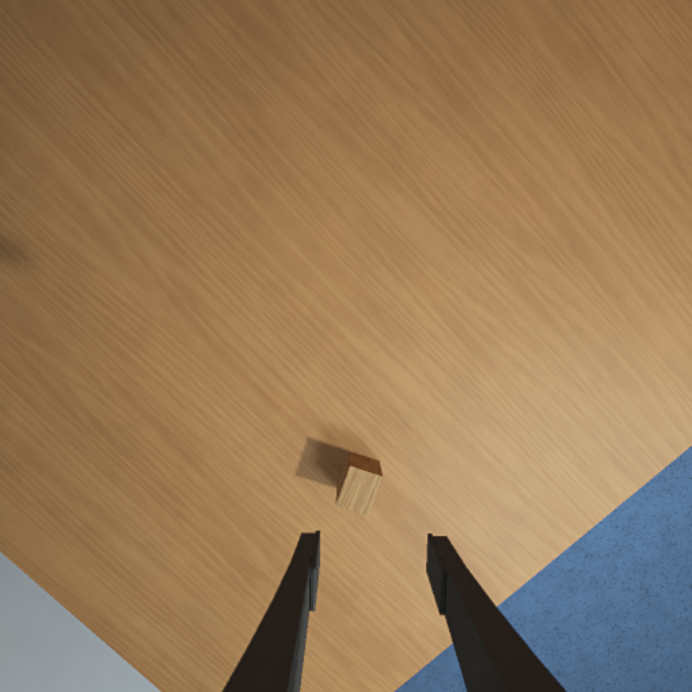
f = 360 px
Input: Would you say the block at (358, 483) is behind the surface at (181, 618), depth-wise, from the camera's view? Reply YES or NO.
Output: NO.
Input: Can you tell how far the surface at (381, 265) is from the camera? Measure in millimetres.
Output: Around 296 millimetres.
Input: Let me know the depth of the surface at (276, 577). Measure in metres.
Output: Around 0.327 metres.
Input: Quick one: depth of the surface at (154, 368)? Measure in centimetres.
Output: Around 30.5 centimetres.
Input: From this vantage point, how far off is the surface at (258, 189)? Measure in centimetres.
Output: Around 28.9 centimetres.
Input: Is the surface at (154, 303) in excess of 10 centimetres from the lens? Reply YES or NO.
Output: YES.
